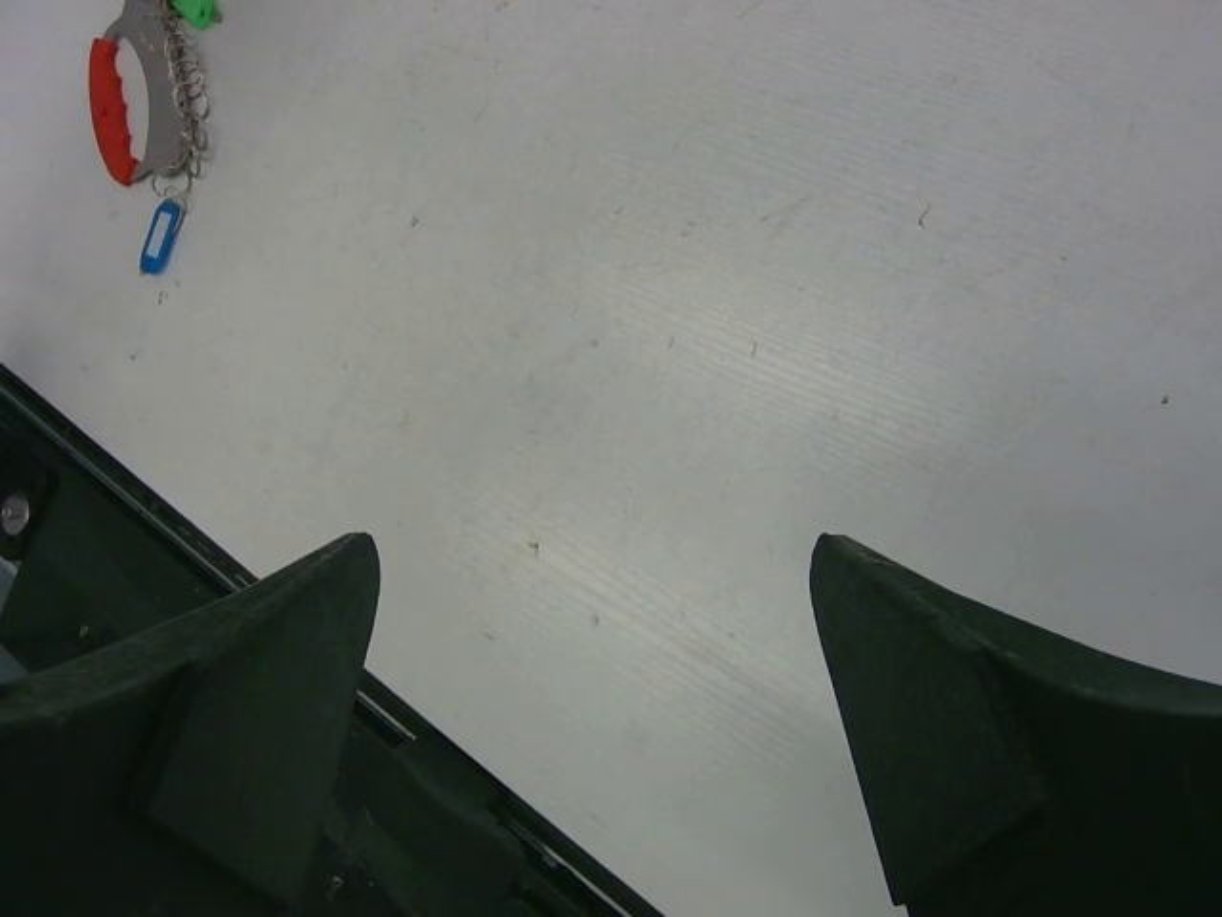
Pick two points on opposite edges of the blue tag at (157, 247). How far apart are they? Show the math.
Real size ≈ 4.9 cm
Endpoints: (149, 274), (173, 202)
Apparent size = √((173 − 149)² + (274 − 202)²) = 76 px
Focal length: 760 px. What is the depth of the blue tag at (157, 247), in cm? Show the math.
Depth = focal length × real size ÷ apparent size = 760 × 4.9 ÷ 76 = 49.0 cm
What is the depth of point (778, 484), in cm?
32.1
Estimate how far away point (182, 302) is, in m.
0.474
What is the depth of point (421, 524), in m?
0.390
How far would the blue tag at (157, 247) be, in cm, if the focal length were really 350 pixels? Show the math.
Depth = focal length × real size ÷ apparent size = 350 × 4.9 ÷ 76 = 22.6 cm
